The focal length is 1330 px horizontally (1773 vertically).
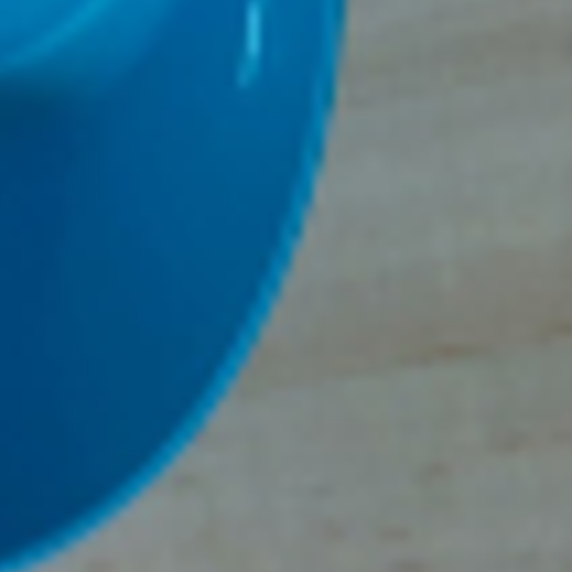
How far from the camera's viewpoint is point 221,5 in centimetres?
14.4

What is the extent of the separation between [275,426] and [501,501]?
0.04 m

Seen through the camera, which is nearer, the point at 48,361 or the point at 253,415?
the point at 48,361

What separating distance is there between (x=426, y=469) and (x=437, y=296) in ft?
0.08

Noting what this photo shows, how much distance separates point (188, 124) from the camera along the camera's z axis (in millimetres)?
145

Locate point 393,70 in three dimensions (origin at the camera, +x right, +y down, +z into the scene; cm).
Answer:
(1.3, -1.9, 16.1)

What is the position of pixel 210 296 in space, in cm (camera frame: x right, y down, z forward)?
(-0.7, 0.1, 13.3)

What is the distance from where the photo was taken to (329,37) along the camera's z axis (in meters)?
0.12

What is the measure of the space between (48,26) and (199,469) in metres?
0.06

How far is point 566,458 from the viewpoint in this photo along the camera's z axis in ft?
0.62

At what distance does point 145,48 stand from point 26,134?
18 mm

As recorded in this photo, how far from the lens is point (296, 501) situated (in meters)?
0.20

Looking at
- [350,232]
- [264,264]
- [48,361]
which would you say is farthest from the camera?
[350,232]

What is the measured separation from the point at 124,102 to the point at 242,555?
0.07 meters

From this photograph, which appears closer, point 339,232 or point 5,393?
point 5,393

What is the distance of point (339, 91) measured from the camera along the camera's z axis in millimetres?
164

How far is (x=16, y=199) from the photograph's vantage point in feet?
0.53

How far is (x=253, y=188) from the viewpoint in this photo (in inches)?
5.14

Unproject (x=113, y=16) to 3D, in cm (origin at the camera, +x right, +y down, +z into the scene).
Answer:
(-2.0, -2.3, 16.0)

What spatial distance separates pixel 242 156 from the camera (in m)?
0.13

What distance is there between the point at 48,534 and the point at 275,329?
53mm

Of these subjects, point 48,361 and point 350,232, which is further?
point 350,232

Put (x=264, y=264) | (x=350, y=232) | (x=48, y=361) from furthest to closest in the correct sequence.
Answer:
1. (x=350, y=232)
2. (x=48, y=361)
3. (x=264, y=264)
